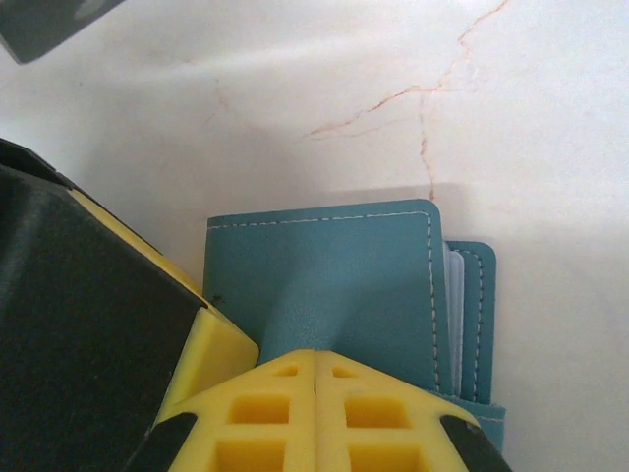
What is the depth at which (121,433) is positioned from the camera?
69 mm

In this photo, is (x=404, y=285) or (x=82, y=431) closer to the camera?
(x=82, y=431)

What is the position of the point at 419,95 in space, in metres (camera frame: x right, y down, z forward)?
(0.033, -0.044, 0.119)

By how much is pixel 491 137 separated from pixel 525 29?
0.114ft

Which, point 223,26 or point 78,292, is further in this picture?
point 223,26

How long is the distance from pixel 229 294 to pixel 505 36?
0.11 m

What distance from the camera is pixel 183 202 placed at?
0.453 feet

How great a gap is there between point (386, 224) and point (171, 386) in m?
0.06

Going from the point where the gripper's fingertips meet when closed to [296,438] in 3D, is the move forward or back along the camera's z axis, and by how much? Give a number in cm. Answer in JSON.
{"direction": "back", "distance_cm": 3.6}

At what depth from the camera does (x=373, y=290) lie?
3.88 inches

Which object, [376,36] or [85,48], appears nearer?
[376,36]

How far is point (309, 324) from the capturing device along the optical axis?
0.10m

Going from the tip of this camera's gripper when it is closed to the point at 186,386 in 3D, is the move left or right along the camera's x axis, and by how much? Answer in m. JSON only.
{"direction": "left", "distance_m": 0.026}

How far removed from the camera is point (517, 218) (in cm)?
10.6

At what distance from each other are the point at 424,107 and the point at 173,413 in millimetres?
105

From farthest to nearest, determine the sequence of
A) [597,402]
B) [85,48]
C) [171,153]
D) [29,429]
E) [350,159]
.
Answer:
[85,48] > [171,153] > [350,159] > [597,402] > [29,429]

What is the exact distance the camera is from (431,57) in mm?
120

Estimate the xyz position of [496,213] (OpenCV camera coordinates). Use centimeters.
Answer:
(5.1, -0.6, 10.7)

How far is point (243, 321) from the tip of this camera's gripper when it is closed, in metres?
0.03

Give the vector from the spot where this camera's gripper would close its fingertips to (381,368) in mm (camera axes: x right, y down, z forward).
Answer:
(16, -1, 1)

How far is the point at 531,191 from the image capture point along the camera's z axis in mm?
106

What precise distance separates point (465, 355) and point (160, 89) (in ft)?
0.47

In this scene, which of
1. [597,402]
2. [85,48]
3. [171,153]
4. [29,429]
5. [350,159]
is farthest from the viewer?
[85,48]

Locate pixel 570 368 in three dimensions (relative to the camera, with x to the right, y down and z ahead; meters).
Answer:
(0.065, 0.033, 0.096)

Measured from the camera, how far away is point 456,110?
0.12 meters

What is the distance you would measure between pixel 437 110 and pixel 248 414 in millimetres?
98

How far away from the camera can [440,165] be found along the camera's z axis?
0.374 ft
